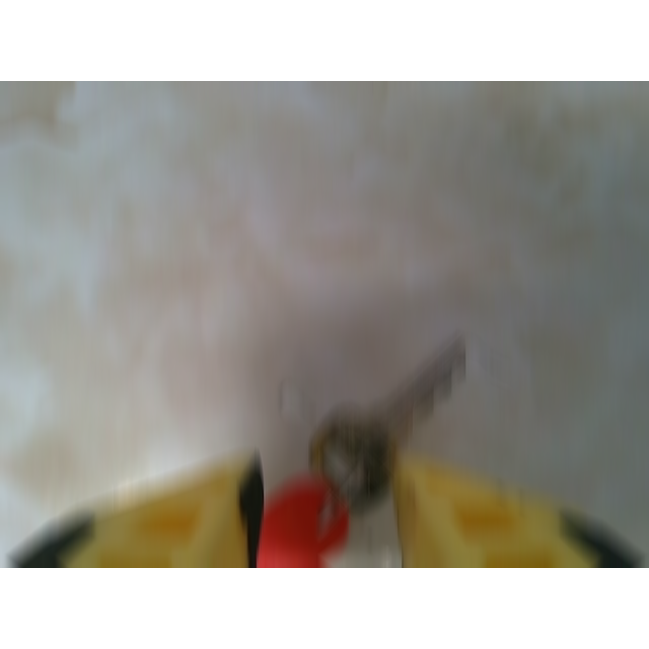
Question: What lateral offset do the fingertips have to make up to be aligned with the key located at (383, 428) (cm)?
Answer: Right 1.6 centimeters

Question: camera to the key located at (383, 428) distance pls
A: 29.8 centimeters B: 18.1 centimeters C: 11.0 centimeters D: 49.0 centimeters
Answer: C

